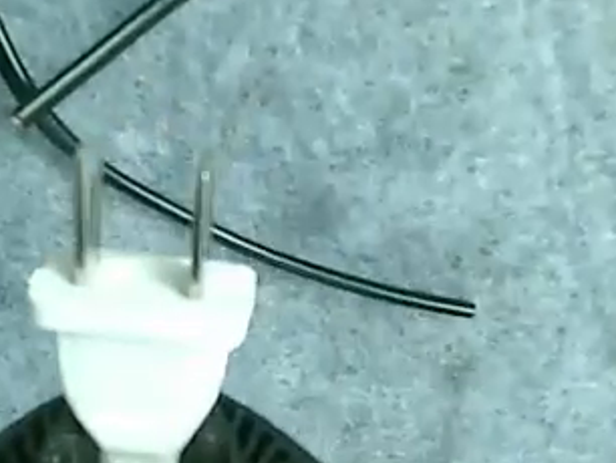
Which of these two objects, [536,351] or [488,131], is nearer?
[488,131]

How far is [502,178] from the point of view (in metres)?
0.19

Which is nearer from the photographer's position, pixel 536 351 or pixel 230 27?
pixel 230 27

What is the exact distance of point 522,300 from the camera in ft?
0.65

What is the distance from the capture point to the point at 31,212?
0.580 feet

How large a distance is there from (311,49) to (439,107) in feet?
0.09

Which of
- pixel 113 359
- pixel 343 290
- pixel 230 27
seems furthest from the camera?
pixel 343 290

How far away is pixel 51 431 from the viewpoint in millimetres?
111

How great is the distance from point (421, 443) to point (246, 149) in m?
0.08

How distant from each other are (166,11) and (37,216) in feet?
0.16

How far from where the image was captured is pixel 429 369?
0.659 feet

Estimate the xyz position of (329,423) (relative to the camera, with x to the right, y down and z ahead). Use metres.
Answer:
(0.005, 0.043, 0.204)

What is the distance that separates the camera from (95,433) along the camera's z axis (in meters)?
0.11

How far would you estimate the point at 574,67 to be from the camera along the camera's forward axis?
179mm

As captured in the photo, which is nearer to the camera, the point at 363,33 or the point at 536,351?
the point at 363,33

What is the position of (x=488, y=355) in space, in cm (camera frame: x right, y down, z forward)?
(3.9, 2.7, 20.1)

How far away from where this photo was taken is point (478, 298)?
19.6 cm

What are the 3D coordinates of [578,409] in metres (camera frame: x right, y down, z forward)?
(0.060, 0.040, 0.210)

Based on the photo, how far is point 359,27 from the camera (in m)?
0.17

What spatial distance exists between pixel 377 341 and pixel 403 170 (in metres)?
0.04

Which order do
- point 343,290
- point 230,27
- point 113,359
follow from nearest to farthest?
point 113,359
point 230,27
point 343,290
